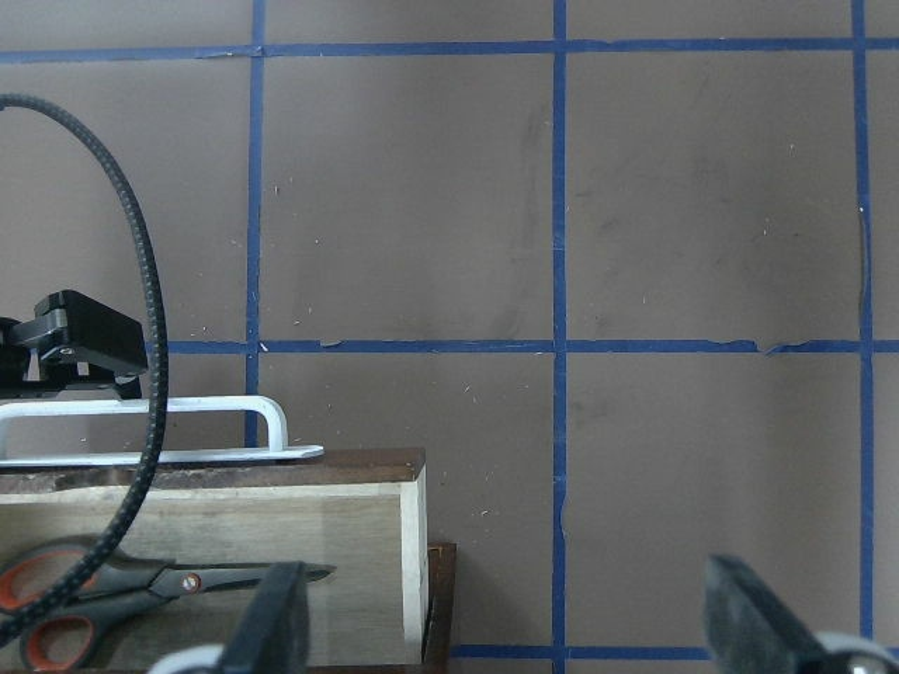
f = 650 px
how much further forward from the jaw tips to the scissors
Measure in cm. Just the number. 20.2
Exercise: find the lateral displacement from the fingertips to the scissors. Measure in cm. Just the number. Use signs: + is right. -20.0
